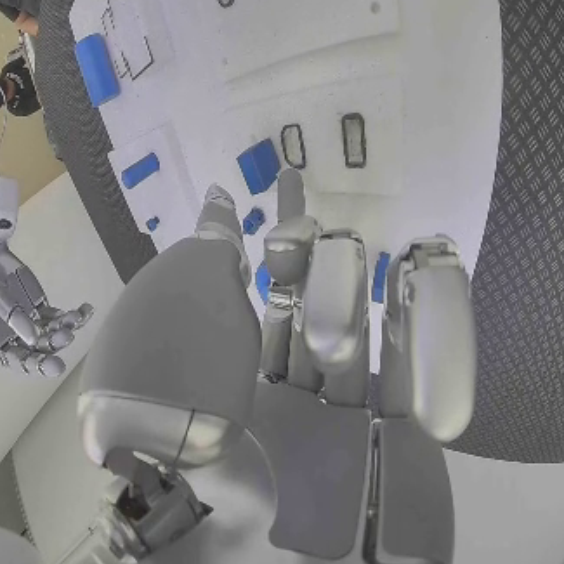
Estimate depth: the surface at (x=77, y=365).
Options: 907.1 centimetres | 110.3 centimetres | 222.6 centimetres | 449.4 centimetres
-> 110.3 centimetres
How far away from the viewer does the surface at (x=212, y=91) sit?
Options: 72.4 centimetres | 13.6 centimetres | 23.8 centimetres | 41.5 centimetres
-> 13.6 centimetres
how far apart the surface at (x=382, y=125) and the surface at (x=249, y=176)
Options: 4.6 centimetres | 7.8 centimetres
-> 7.8 centimetres
Can you tell me which is farther away, the surface at (x=120, y=235) or the surface at (x=249, y=176)?
Options: the surface at (x=249, y=176) | the surface at (x=120, y=235)
-> the surface at (x=120, y=235)
